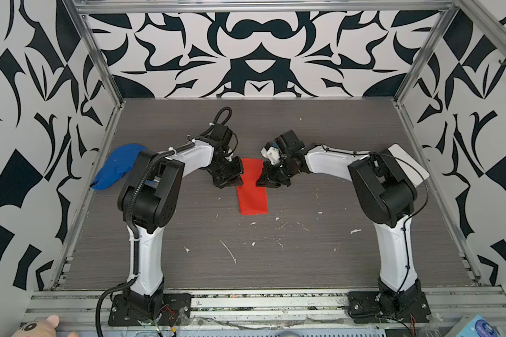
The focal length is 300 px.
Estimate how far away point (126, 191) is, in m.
0.548
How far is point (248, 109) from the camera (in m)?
1.261
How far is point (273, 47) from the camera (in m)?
1.111
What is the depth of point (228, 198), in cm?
95.3
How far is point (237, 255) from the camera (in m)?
0.849
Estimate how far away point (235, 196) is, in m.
0.957
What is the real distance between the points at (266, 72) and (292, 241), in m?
0.642
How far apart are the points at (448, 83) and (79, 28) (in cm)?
125.6
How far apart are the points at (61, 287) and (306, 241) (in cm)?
68.9
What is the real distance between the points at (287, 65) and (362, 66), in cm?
29.9
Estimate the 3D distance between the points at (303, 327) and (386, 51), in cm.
96.4
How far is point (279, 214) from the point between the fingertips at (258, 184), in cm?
12.3
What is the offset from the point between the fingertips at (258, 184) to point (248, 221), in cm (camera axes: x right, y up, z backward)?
-3.3, -9.9, 7.8
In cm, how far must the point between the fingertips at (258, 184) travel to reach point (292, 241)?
21.1
